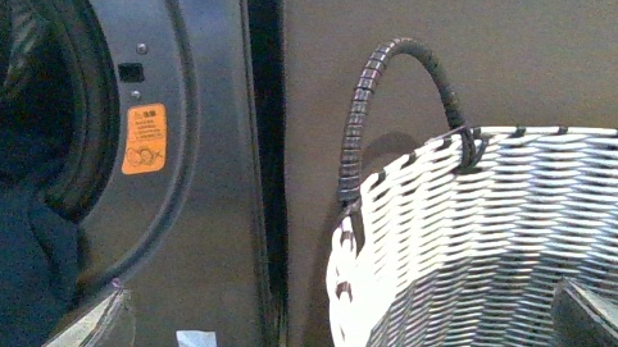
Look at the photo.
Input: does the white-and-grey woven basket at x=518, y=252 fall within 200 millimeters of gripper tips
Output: No
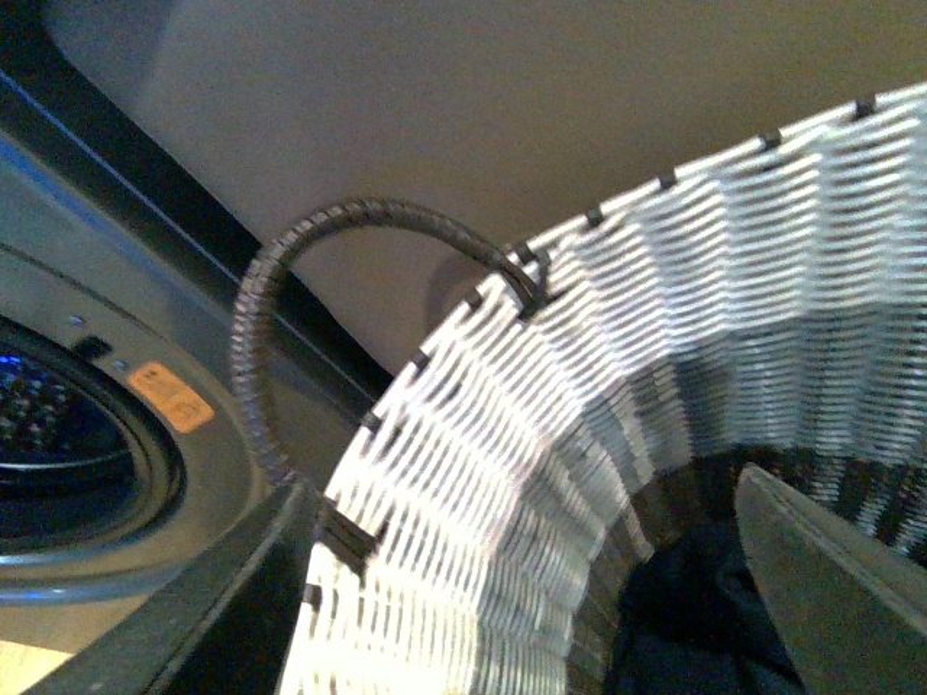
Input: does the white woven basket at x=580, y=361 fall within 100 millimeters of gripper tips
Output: No
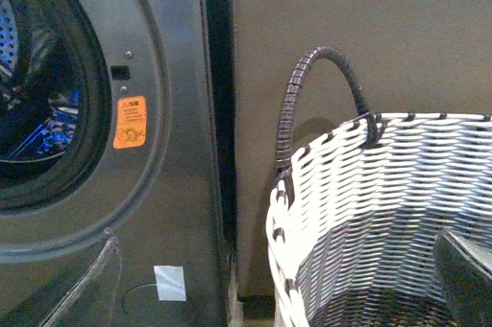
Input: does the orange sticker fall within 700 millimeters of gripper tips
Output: Yes
